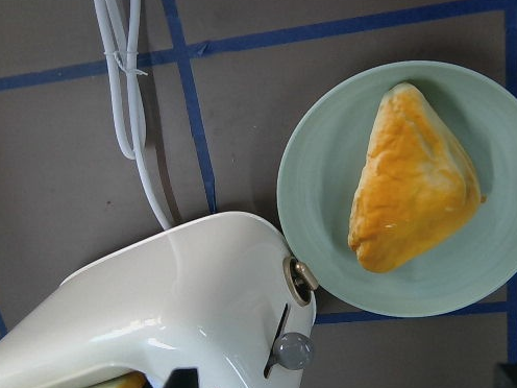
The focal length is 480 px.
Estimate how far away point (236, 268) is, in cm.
31.8
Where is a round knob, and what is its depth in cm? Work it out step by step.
Position in the image: (292, 347)
Opposite edges: (272, 351), (313, 351)
Size in the image = 313 - 272 = 41 px
True size ≈ 2.4 cm
Distance = focal length × true size / size in the image = 480 × 2.4 / 41 = 28.1 cm
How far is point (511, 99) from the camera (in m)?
0.323
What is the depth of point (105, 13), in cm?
34.3
